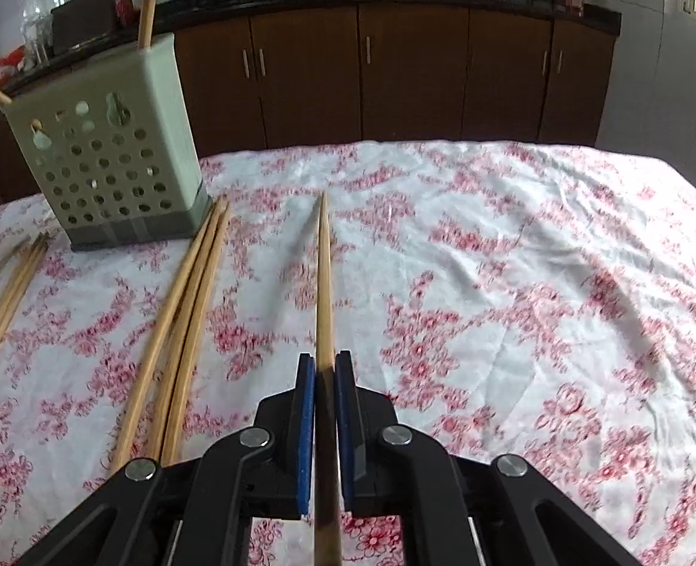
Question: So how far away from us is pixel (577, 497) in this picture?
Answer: 0.122 metres or so.

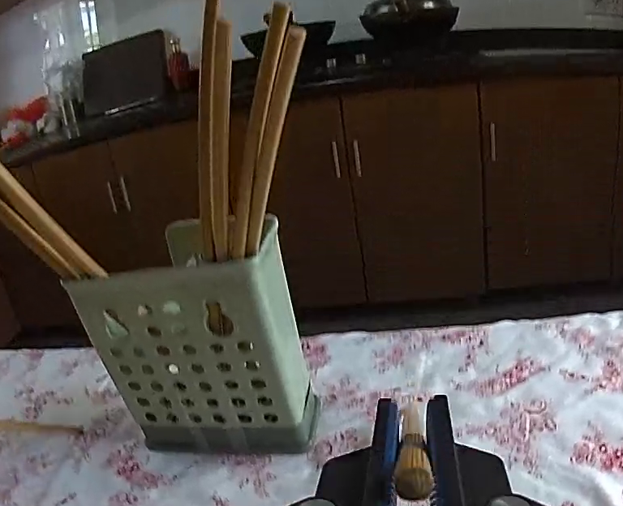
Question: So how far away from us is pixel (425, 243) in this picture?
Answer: 1.486 metres or so.

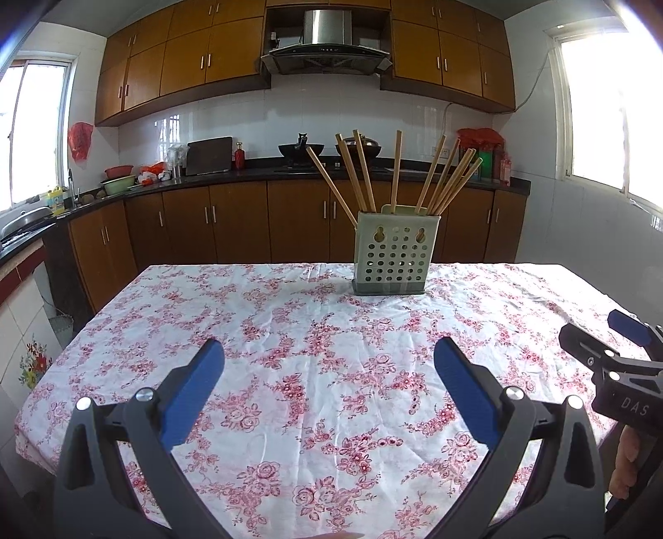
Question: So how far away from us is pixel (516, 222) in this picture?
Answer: 1.591 metres or so.

